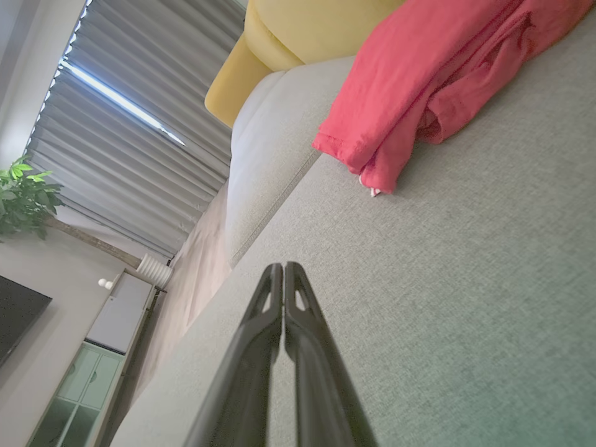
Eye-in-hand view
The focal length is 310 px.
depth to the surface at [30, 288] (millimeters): 2461
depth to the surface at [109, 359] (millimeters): 2093
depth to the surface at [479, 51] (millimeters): 201
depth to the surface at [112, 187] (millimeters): 3608
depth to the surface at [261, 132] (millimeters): 1001
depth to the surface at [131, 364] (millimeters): 2571
